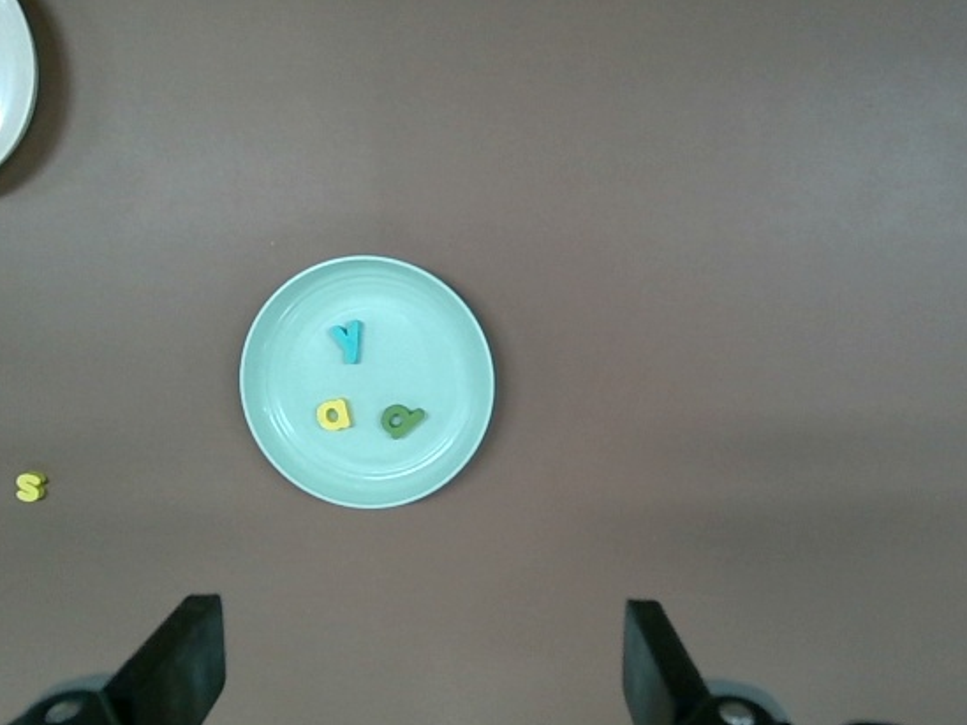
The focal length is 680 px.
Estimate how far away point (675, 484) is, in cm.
55.7
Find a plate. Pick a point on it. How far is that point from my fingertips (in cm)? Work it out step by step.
Where the fingertips would meet: at (429, 615), depth ≈ 16.4 cm
Plate: at (425, 359), depth ≈ 54.6 cm
Forward = object depth − fingertip depth = 54.6 − 16.4 = 38.2 cm
Right of the fingertips ≈ -2.9 cm
Down from the fingertips ≈ -6.5 cm
Distance = √(forward² + right² + down²) = √(38.2² + (-2.9)² + (-6.5)²) = 38.9 cm
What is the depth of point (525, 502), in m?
0.564
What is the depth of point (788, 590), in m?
0.565
